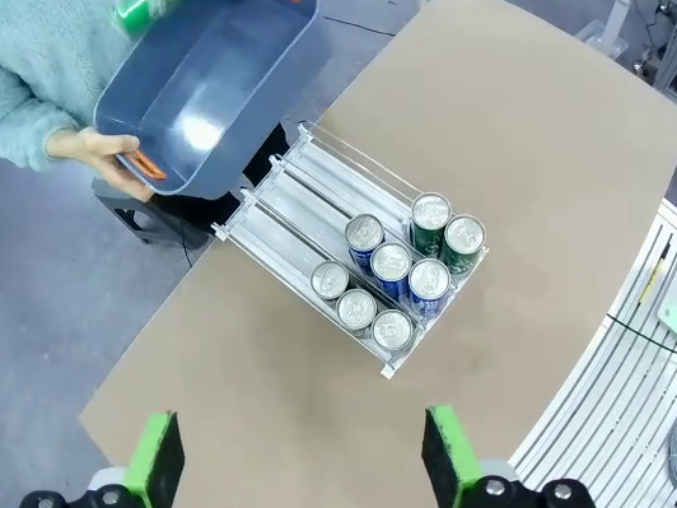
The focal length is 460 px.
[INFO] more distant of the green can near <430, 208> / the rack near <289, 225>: the rack
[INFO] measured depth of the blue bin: 25 in
